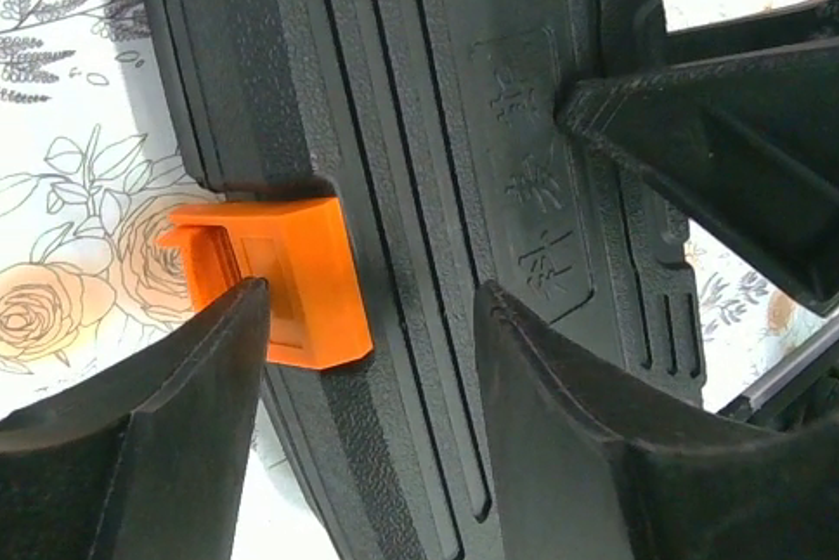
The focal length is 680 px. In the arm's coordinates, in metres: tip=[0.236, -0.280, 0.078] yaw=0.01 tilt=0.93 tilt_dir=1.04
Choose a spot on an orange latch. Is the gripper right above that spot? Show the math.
Orange latch: pixel (286, 243)
Where the gripper would land: (362, 292)
Error right in the picture ≈ -0.017 m
Error up in the picture ≈ 0.012 m
Picture right, in the arm's axes = (cos(yaw), sin(yaw)) = (cos(0.01), sin(0.01)) = (1.000, 0.010)
Picture up, in the arm's axes = (-sin(yaw), cos(yaw)) = (-0.010, 1.000)
Move = error right × picture right + error up × picture up = -0.017 × (1.000, 0.010) + 0.012 × (-0.010, 1.000) = (-0.017, 0.012) m
Goal = tip + move = (0.236, -0.280) + (-0.017, 0.012) = (0.219, -0.268) m
Distance to move = √((-0.017)² + 0.012²) = 0.021 m
Lined up (within 0.02 m)? 0.021 ≥ 0.02, so no
